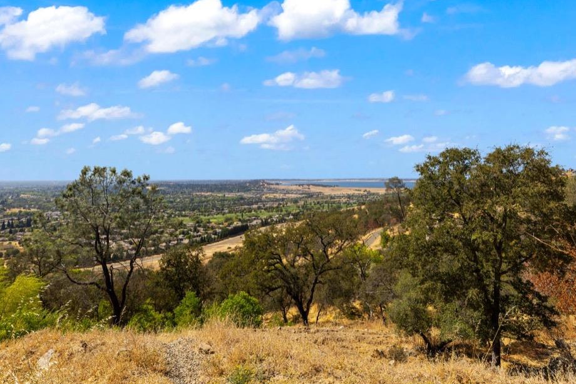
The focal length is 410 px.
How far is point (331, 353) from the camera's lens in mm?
10151

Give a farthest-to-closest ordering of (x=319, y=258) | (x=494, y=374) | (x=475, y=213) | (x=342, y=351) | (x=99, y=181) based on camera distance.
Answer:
(x=319, y=258), (x=99, y=181), (x=475, y=213), (x=342, y=351), (x=494, y=374)

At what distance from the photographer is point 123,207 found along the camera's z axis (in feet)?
66.8

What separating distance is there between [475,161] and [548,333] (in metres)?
8.27

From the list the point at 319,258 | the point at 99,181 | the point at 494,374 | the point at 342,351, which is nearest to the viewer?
the point at 494,374

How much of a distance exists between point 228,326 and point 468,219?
32.0 feet

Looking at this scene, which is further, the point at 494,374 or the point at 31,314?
the point at 31,314

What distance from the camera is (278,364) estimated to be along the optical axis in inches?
331

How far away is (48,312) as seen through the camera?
15.6 meters

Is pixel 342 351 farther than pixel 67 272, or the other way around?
pixel 67 272

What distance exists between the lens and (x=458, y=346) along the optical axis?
21.4 metres

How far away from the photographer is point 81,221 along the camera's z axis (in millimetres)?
19792

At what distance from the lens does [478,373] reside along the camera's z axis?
29.2 feet

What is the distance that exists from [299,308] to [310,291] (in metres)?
2.72

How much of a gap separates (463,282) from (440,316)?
2.00 meters

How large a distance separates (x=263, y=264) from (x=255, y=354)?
18.2 m

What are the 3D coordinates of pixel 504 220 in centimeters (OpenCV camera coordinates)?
(782, 102, 1519)

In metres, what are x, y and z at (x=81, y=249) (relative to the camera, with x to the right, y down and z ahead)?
(-10.11, 2.81, 20.02)

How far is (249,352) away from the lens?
900 centimetres

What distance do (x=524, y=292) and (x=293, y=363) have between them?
11.9 metres

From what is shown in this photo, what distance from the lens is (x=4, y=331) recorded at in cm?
1208

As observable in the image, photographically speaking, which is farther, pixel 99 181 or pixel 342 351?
pixel 99 181

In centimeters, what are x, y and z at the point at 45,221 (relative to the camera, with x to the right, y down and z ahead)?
(-1216, 145, 2043)
